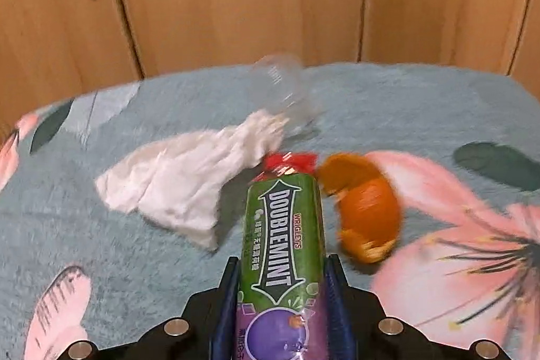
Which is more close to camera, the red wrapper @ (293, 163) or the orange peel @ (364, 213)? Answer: orange peel
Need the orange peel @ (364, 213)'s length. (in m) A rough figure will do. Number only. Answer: 0.06
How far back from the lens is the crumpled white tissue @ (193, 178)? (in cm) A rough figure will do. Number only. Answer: 18
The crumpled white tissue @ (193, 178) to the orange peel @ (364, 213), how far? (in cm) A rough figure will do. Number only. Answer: 10
